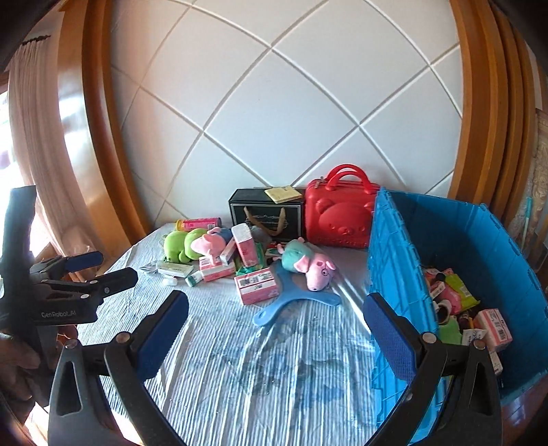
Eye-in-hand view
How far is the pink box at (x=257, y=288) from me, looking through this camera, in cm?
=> 60.1 centimetres
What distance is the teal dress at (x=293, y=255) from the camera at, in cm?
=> 66.7 centimetres
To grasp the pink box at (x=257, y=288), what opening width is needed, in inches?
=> 4.5 inches
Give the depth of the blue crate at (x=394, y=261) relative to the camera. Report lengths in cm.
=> 34.7 centimetres
